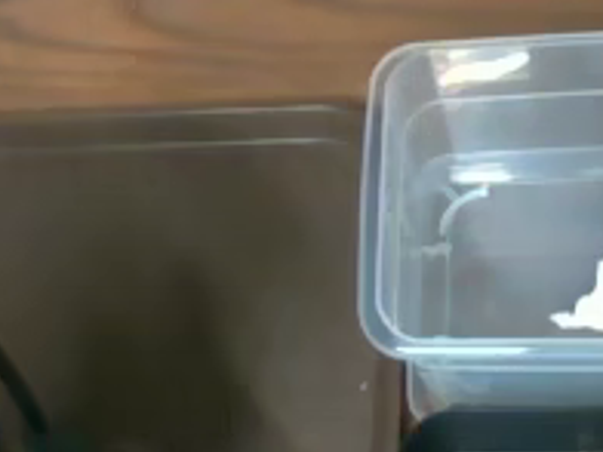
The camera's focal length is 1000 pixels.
From the viewpoint of this photo, point column 478, row 281 is 458 mm away.
Point column 478, row 281 and point column 112, row 10 sit about 266 mm from each other.
Point column 112, row 10 is farther from the camera than point column 413, row 229 by 167 mm.
